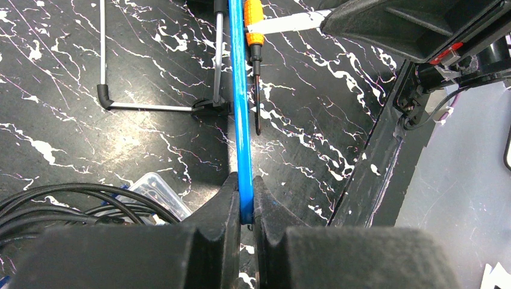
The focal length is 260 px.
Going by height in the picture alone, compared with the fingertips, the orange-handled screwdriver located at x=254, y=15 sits higher.
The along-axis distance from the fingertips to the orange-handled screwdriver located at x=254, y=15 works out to 0.278 metres.
